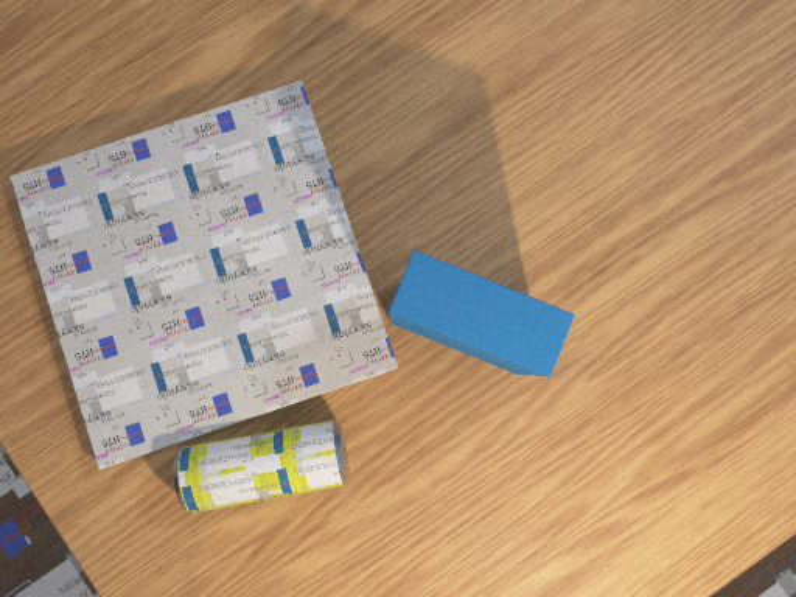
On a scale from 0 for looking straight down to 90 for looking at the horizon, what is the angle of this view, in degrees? 5 degrees.
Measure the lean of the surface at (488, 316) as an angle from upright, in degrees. 90 degrees.
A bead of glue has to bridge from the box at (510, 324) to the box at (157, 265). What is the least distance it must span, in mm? 6 mm.
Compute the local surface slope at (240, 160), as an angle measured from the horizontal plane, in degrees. 0 degrees.
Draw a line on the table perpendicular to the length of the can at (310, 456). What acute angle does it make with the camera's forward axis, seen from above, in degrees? 10 degrees.
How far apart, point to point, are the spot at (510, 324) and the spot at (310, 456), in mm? 203 mm.
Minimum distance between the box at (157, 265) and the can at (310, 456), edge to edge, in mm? 5 mm.
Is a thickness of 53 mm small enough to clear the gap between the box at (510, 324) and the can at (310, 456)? Yes.
